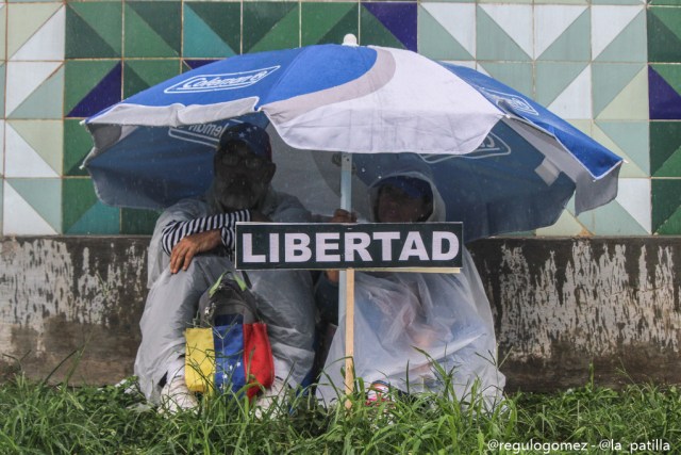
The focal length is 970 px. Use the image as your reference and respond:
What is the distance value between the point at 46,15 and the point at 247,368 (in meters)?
2.42

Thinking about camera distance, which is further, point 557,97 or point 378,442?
point 557,97

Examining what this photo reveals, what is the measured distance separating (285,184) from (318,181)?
0.16 m

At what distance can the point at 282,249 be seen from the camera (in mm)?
3598

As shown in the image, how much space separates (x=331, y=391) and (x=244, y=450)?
756mm

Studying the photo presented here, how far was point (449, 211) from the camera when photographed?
4625mm

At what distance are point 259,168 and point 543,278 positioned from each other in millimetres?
1620

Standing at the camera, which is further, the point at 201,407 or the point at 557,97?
the point at 557,97

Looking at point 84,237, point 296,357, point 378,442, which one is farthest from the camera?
point 84,237

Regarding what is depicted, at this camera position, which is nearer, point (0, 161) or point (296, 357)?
point (296, 357)

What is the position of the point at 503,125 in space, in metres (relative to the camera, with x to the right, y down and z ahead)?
(0.71, -0.44, 4.21)

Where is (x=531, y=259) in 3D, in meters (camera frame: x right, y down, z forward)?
(0.98, 0.16, 4.95)

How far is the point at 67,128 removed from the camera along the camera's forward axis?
5082 millimetres

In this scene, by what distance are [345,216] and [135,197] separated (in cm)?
111

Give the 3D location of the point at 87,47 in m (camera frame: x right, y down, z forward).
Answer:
(-1.33, -0.95, 5.11)

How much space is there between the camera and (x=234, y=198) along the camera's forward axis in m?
4.30

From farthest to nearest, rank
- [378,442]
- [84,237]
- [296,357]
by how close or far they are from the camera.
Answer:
[84,237] → [296,357] → [378,442]

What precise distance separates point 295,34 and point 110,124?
4.98ft

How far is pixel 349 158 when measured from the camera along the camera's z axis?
399 centimetres

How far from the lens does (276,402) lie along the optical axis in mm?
3533

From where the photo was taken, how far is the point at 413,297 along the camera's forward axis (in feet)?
13.6

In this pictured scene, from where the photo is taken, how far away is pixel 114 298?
487 centimetres

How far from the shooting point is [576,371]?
494cm
